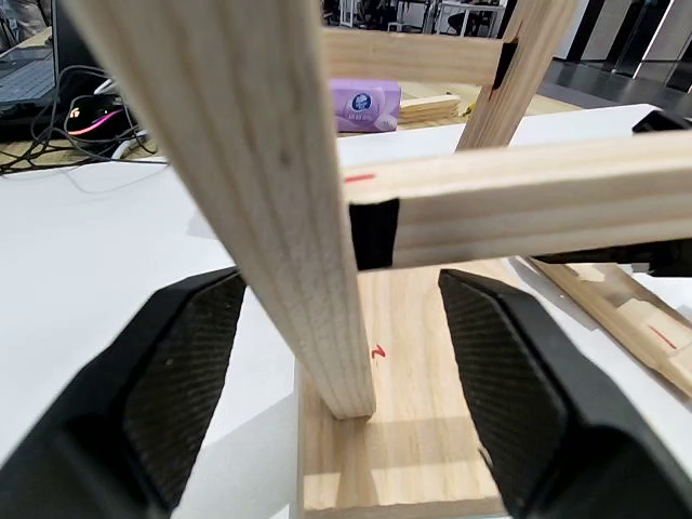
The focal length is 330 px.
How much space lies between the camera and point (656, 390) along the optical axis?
0.203 metres

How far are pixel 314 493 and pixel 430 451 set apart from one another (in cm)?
5.2

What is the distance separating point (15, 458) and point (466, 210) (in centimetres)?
8.1

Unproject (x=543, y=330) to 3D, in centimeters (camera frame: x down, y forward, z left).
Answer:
(1.2, 6.2, -3.7)

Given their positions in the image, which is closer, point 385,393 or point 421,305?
point 385,393

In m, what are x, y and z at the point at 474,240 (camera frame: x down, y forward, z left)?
(-0.006, 0.073, -0.029)

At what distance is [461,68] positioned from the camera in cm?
19.9

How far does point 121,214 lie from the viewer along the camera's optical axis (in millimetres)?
309

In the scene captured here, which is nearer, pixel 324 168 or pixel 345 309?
pixel 324 168

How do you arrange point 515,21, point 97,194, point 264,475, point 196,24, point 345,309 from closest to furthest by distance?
point 196,24
point 345,309
point 264,475
point 515,21
point 97,194

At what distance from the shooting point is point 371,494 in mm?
129

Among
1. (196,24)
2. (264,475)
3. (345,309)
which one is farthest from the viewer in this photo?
(264,475)

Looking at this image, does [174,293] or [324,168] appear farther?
[174,293]

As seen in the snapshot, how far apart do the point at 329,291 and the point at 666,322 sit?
0.947 ft

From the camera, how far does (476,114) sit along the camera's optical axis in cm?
22.9

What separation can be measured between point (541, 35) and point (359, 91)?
1.128 ft

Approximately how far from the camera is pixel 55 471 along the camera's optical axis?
4.4 centimetres

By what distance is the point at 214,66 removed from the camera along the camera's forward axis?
0.033 m

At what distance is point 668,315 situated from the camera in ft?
0.781

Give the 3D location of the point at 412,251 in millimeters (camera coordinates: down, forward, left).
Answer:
(-4, 72, -15)

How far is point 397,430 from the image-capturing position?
0.483 feet

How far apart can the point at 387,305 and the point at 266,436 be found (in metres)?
0.099
